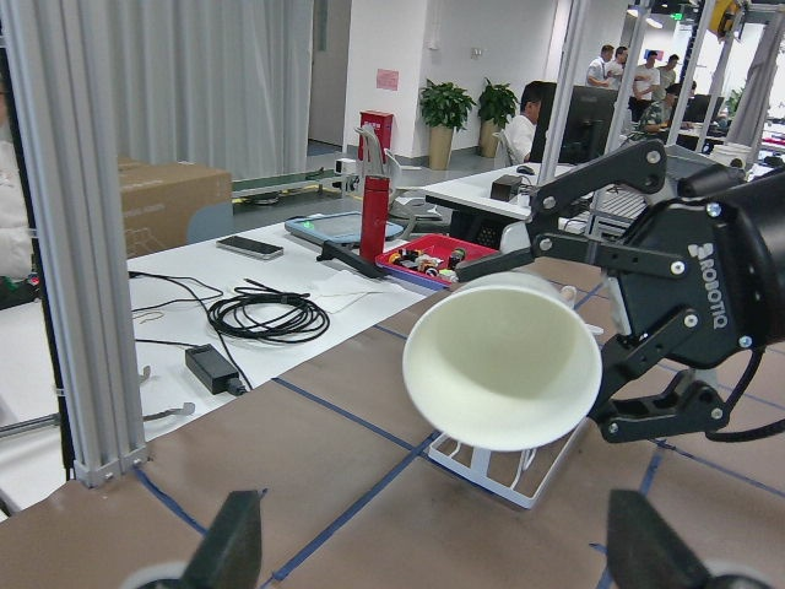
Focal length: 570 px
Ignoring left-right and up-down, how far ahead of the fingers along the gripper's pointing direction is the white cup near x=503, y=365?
Roughly 15.0 cm
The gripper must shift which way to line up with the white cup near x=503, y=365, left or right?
Right
